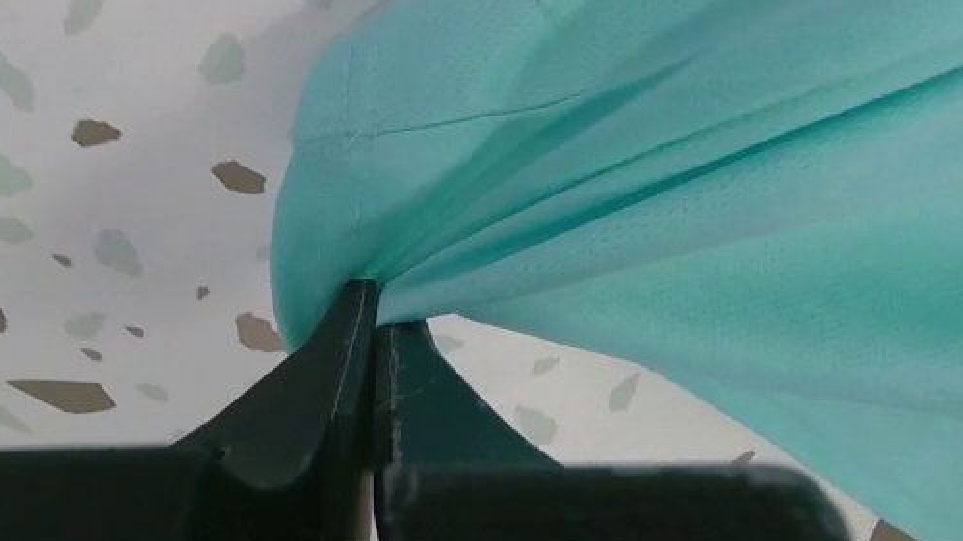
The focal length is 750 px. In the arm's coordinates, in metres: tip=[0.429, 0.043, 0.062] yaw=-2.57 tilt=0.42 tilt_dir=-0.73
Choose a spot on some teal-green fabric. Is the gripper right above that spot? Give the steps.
Teal-green fabric: at (694, 128)
Spot straight below the gripper: (389, 266)
Offset right in the image ≈ 0.064 m
Offset up in the image ≈ 0.025 m
Image right, in the arm's axes = (cos(yaw), sin(yaw)) = (cos(-2.57), sin(-2.57)) = (-0.841, -0.541)
Image up, in the arm's axes = (-sin(yaw), cos(yaw)) = (0.541, -0.841)
Move = offset right × image right + offset up × image up = 0.064 × (-0.841, -0.541) + 0.025 × (0.541, -0.841) = (-0.040, -0.056) m
Target = tip + move = (0.429, 0.043) + (-0.040, -0.056) = (0.389, -0.013) m
Distance to move = √((-0.040)² + (-0.056)²) = 0.069 m
Lined up (within 0.02 m)? 0.069 ≥ 0.02, so no
